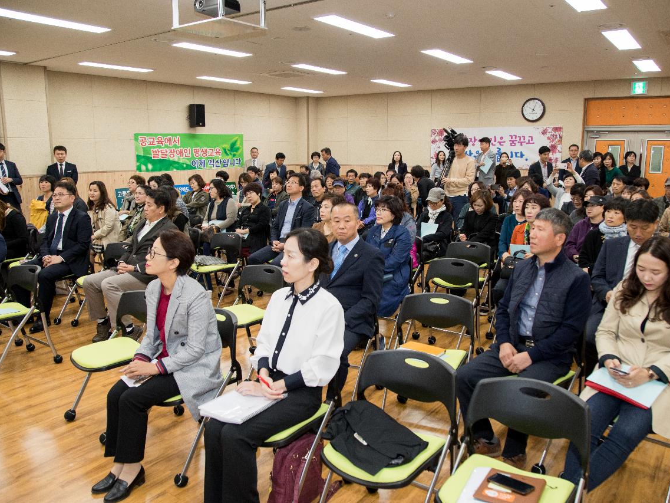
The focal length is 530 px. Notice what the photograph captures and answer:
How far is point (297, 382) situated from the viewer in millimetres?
2519

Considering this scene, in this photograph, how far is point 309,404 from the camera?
8.37 ft

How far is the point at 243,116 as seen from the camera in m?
14.5

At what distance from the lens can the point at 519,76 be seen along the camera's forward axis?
37.0 ft

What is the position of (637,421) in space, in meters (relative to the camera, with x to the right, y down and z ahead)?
(1.39, 0.78, 2.43)

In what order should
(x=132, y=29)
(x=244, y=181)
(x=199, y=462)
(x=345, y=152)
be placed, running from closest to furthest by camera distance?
(x=199, y=462), (x=132, y=29), (x=244, y=181), (x=345, y=152)

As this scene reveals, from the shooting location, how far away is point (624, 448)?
7.89 feet

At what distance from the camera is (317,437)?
8.39 feet

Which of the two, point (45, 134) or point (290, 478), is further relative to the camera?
point (45, 134)

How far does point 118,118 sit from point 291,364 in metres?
10.7

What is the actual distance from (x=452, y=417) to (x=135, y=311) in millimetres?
2238

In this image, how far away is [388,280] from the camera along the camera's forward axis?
14.6 feet

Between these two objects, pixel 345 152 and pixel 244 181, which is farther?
pixel 345 152

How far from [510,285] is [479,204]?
3.06m

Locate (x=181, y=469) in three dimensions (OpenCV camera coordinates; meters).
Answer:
(-0.89, 1.26, 3.04)

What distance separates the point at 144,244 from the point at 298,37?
13.3 feet

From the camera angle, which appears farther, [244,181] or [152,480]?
[244,181]

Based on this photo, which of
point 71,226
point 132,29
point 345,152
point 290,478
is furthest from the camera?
point 345,152

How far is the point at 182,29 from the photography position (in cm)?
440

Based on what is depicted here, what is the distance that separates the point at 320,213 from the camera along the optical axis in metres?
5.26

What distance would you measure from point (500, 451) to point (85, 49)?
8228 mm

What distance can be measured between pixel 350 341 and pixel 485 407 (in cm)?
125

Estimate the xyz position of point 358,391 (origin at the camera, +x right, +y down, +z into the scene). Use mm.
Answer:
(117, 702, 2637)
